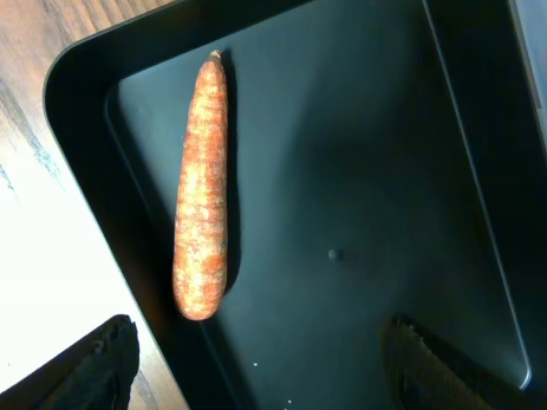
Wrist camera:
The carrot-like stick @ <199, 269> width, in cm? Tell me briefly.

The span of the carrot-like stick @ <199, 269> from edge to edge is 2.2 centimetres.

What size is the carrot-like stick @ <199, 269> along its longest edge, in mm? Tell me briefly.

The longest side of the carrot-like stick @ <199, 269> is approximately 121 millimetres.

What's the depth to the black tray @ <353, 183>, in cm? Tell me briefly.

The black tray @ <353, 183> sits 20.2 centimetres from the camera.

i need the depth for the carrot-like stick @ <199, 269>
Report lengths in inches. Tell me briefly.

The camera is separated from the carrot-like stick @ <199, 269> by 7.2 inches.

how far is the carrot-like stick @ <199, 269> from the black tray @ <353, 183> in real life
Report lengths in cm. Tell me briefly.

Between the black tray @ <353, 183> and the carrot-like stick @ <199, 269>, the distance is 9.1 centimetres.

